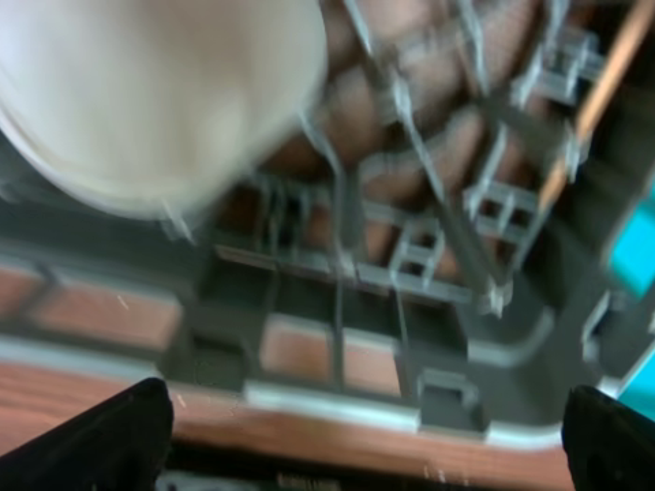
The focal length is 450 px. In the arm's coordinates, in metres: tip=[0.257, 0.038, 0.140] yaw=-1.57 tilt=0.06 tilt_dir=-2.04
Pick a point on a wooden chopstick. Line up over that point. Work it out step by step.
Wooden chopstick: at (602, 101)
Going straight down, the gripper lands at: (353, 192)
Error right in the image ≈ 0.106 m
Error up in the image ≈ 0.042 m
Image right, in the arm's axes = (cos(yaw), sin(yaw)) = (cos(-1.57), sin(-1.57)) = (0.001, -1.000)
Image up, in the arm's axes = (-sin(yaw), cos(yaw)) = (1.000, 0.001)
Move = error right · image right + error up · image up = 0.106 · (0.001, -1.000) + 0.042 · (1.000, 0.001) = (0.042, -0.106) m
New position = tip + move = (0.257, 0.038) + (0.042, -0.106) = (0.299, -0.068) m
Distance to move = √(0.042² + (-0.106)²) = 0.114 m
Already lined up (within 0.02 m)? 0.114 ≥ 0.02, so no
